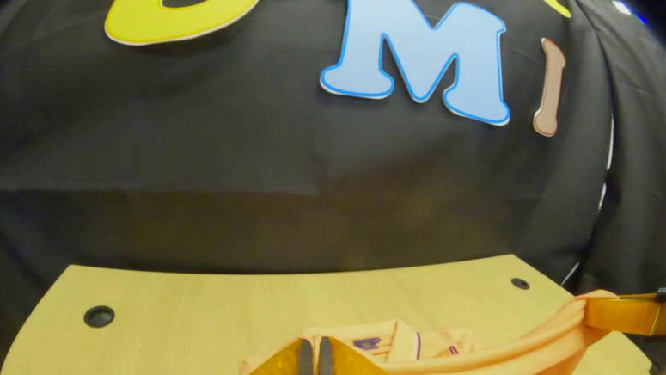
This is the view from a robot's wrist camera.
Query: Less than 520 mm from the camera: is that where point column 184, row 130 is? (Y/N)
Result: Y
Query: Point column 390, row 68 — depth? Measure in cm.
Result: 38.6 cm
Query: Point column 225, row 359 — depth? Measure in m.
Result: 0.260 m
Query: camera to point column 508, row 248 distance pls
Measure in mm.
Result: 651 mm
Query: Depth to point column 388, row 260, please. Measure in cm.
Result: 52.5 cm
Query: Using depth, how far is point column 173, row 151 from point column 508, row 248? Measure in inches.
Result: 32.6 in
